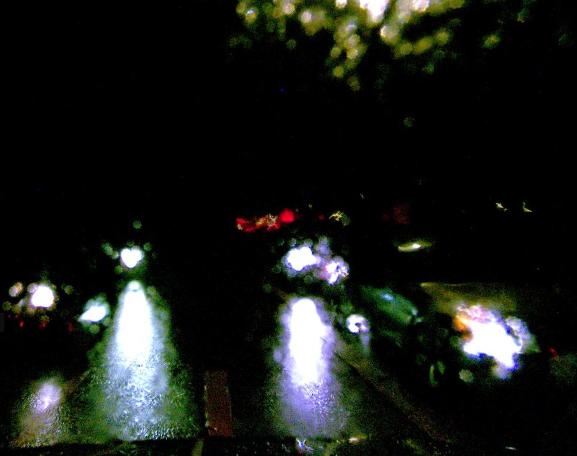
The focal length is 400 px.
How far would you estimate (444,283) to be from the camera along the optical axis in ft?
19.2

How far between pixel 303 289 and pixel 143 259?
616 centimetres

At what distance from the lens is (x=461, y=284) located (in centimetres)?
569

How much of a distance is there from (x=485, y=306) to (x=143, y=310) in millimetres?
6425

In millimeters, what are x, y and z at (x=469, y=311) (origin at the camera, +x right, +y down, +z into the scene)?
(1616, 773, 4172)

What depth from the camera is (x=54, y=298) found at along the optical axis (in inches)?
197

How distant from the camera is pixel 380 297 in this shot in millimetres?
5225

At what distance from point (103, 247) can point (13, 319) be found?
11.1 ft

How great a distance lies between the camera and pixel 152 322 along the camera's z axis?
7.27 meters

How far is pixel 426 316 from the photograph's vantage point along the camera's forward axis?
4.31 m

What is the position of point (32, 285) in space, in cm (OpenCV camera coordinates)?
(-350, 78, 490)

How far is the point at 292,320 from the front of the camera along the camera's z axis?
7.65m

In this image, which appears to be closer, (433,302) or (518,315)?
(518,315)

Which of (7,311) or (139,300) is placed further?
(139,300)

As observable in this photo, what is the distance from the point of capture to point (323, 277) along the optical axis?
1042 centimetres

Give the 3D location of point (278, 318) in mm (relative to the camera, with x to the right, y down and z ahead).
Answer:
(-250, 1745, 7877)

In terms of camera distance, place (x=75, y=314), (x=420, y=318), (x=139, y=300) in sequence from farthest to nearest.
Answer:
1. (x=139, y=300)
2. (x=75, y=314)
3. (x=420, y=318)

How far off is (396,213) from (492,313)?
30713 mm

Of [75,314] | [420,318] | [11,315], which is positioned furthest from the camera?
[75,314]

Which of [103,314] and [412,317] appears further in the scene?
[103,314]

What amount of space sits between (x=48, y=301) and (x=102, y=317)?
2894mm

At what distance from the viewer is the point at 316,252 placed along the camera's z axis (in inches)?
431

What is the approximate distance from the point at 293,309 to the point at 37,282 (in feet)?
16.9
